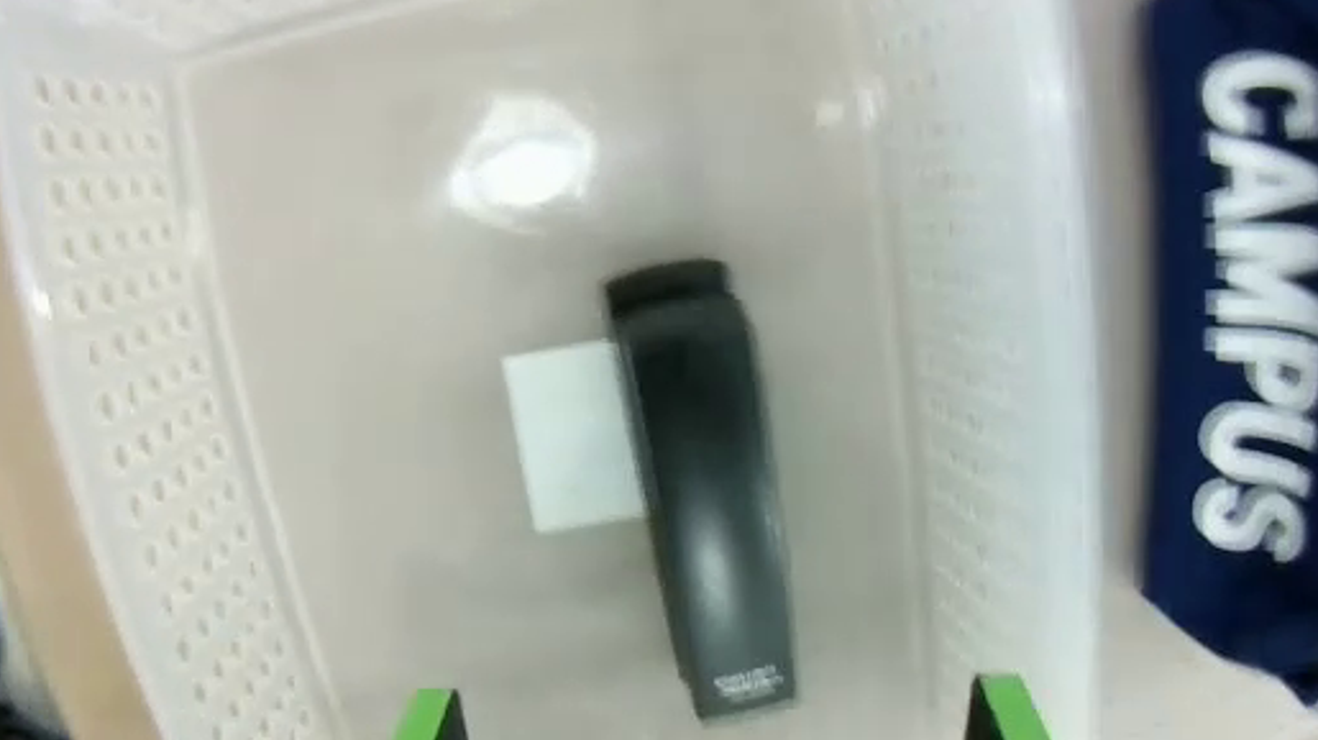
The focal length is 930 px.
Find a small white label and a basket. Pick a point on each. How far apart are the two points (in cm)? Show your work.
Small white label: at (564, 390), depth ≈ 24.6 cm
Basket: at (341, 121), depth ≈ 21.8 cm
Offset across the image ≈ 8.9 cm
Depth offset = 24.6 − 21.8 = 2.8 cm
Total distance = √(offset across the image² + depth offset²) = √(8.9² + 2.8²) = 9.3 cm
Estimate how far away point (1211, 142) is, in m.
0.226
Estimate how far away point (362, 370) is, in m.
0.238
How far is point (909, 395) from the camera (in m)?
0.258
